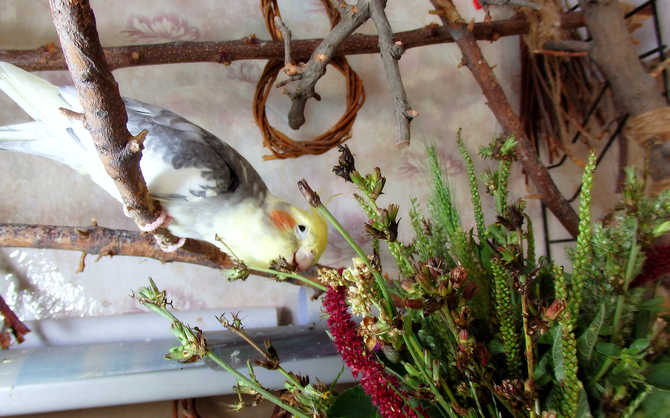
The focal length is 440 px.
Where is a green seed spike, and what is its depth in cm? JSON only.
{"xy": [583, 241], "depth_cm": 23.8}
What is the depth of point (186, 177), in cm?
33.6
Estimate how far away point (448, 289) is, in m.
0.202
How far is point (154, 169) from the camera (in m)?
0.332
